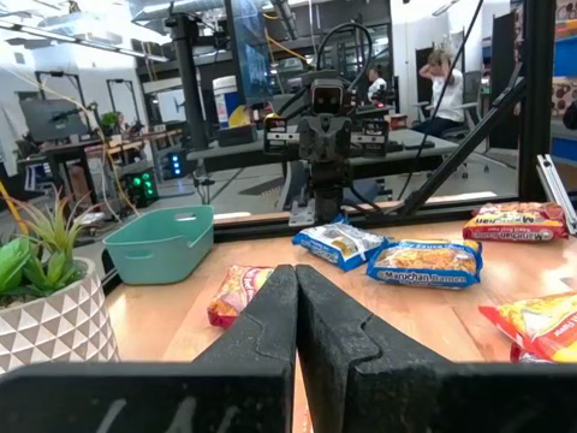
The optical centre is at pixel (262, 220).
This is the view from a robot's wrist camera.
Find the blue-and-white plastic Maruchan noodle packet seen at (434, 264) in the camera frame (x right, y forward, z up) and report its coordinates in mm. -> (212, 477, -54)
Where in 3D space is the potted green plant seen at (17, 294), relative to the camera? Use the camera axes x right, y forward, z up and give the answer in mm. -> (-208, 329, -63)
